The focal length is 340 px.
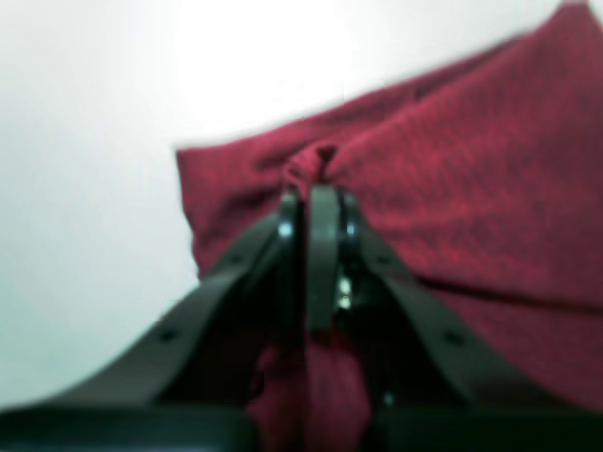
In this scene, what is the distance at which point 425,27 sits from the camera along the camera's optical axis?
0.474 feet

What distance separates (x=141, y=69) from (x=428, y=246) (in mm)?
147

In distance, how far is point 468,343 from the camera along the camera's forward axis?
0.061 m

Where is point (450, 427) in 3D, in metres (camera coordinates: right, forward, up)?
(0.017, 0.039, -0.024)

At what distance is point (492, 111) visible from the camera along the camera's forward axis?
135 millimetres

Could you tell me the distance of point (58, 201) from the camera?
0.530ft

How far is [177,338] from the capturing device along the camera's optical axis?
6.2cm

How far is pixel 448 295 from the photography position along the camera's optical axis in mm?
138

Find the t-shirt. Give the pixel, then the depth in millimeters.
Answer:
[499,208], 135 millimeters

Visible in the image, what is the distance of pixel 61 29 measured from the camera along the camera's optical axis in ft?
0.517

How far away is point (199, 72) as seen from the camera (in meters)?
0.153

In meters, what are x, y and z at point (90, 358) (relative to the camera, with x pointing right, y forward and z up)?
(-0.100, 0.163, -0.063)

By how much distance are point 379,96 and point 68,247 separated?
0.518ft

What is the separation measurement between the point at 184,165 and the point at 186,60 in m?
0.046

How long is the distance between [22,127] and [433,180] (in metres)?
0.187
